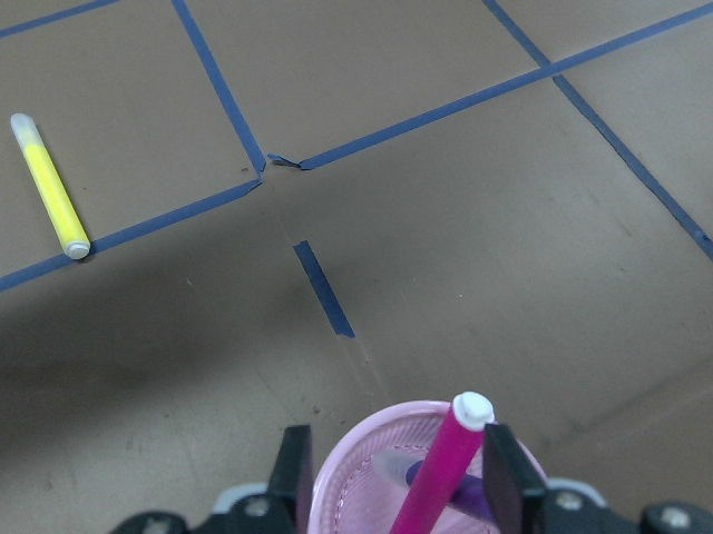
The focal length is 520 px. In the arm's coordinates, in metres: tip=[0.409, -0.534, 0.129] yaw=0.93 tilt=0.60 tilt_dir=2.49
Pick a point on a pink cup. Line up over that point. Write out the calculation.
Pink cup: pixel (354, 501)
Going straight down, the gripper lands at: (387, 482)
Offset right in the image: about -0.014 m
Offset up in the image: about -0.006 m
Image right, in the arm's axes = (cos(yaw), sin(yaw)) = (cos(0.93), sin(0.93)) = (0.598, 0.802)
Image up, in the arm's axes = (-sin(yaw), cos(yaw)) = (-0.802, 0.598)
Move = offset right * image right + offset up * image up = -0.014 * (0.598, 0.802) + (-0.006) * (-0.802, 0.598) = (-0.004, -0.015) m
New position = tip + move = (0.409, -0.534) + (-0.004, -0.015) = (0.405, -0.549) m
Length of the move = sqrt((-0.004)^2 + (-0.015)^2) = 0.016 m
Lined up before moving (within 0.02 m)? 0.016 < 0.02, so yes
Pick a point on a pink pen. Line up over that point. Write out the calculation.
Pink pen: pixel (457, 444)
Going straight down, the gripper lands at: (387, 482)
Offset right in the image: about 0.022 m
Offset up in the image: about 0.006 m
Image right, in the arm's axes = (cos(yaw), sin(yaw)) = (cos(0.93), sin(0.93)) = (0.598, 0.802)
Image up, in the arm's axes = (-sin(yaw), cos(yaw)) = (-0.802, 0.598)
Move = offset right * image right + offset up * image up = 0.022 * (0.598, 0.802) + 0.006 * (-0.802, 0.598) = (0.008, 0.021) m
New position = tip + move = (0.409, -0.534) + (0.008, 0.021) = (0.417, -0.513) m
Length of the move = sqrt(0.008^2 + 0.021^2) = 0.022 m
Lined up before moving (within 0.02 m)? 0.022 >= 0.02, so no
